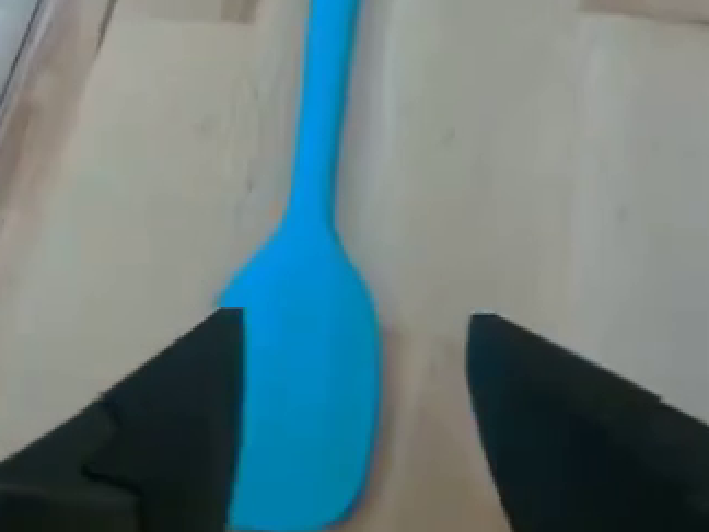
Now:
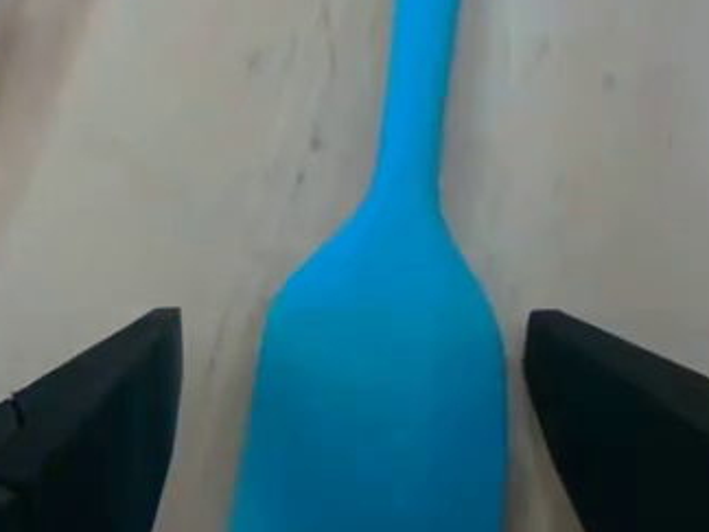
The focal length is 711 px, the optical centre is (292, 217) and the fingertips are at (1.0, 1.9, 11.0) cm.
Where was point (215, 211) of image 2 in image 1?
[181, 237]
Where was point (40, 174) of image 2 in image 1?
[53, 214]
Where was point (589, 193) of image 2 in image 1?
[431, 213]
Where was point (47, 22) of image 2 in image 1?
[51, 103]
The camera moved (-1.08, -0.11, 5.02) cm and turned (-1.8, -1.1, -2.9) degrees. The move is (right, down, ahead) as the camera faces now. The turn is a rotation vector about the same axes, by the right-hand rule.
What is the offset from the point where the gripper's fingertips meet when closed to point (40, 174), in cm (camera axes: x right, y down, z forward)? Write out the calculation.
Match in image 1: (53, 214)
Lens distortion: small
With the camera's turn undone = (53, 214) rotated by (1.8, 1.1, 2.9) degrees = (69, 180)
Shift in x = 69 - 40 = 29 px
Pixels from centre = 69 - 292 = -223 px
Depth = (focal length * move right - pixels from centre * move ahead) / shift = (711 * (-1.08) - (-223) * 5.02) / 29 = (-767.88 - (-1119.46)) / 29 = 351.58 / 29 = 12.1 cm
Right of the camera = (x - centre x) * depth / focal length = (40 - 292) * 12.1 / 711 = -4.3 cm
Down from the camera = (y - centre y) * depth / focal length = (174 - 217) * 12.1 / 711 = -0.7 cm
From the fingertips = (right, down, depth) - fingertips = (-4.3, -0.7, 12.1) - (1.0, 1.9, 11.0) = (-5.3, -2.6, 1.1) cm
If I closed now, would that point be between the fingertips? no
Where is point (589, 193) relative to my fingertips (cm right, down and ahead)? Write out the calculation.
Match in image 1: (431, 213)
Lens distortion: small
With the camera's turn undone = (431, 213) rotated by (1.8, 1.1, 2.9) degrees = (446, 198)
Shift in x = 446 - 589 = -143 px
Pixels from centre = 446 - 292 = 154 px
Depth = (focal length * move right - pixels from centre * move ahead) / shift = (711 * (-1.08) - 154 * 5.02) / (-143) = (-767.88 - 773.08) / (-143) = -1540.96 / (-143) = 10.8 cm
Right of the camera = (x - centre x) * depth / focal length = (589 - 292) * 10.8 / 711 = 4.5 cm
Down from the camera = (y - centre y) * depth / focal length = (193 - 217) * 10.8 / 711 = -0.4 cm
From the fingertips = (right, down, depth) - fingertips = (4.5, -0.4, 10.8) - (1.0, 1.9, 11.0) = (3.5, -2.3, -0.2) cm
If I closed now, would that point be between the fingertips? no
